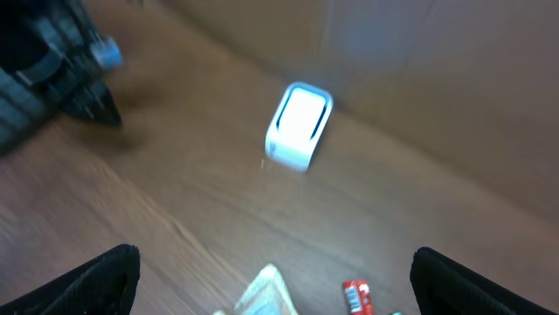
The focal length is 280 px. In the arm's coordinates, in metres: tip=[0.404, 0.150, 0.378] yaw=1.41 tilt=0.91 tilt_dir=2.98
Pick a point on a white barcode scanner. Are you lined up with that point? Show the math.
White barcode scanner: at (298, 123)
Where the gripper would land if it went straight down: (279, 294)
Error right in the picture ≈ 0.032 m
Error up in the picture ≈ 0.269 m
Picture right, in the arm's axes = (cos(yaw), sin(yaw)) = (cos(1.41), sin(1.41)) = (0.160, 0.987)
Picture up, in the arm's axes = (-sin(yaw), cos(yaw)) = (-0.987, 0.160)
Move = error right × picture right + error up × picture up = 0.032 × (0.160, 0.987) + 0.269 × (-0.987, 0.160) = (-0.260, 0.075) m
New position = tip + move = (0.404, 0.150) + (-0.260, 0.075) = (0.144, 0.225) m
Length of the move = √((-0.260)² + 0.075²) = 0.271 m
Lined up (within 0.02 m)? 0.271 ≥ 0.02, so no
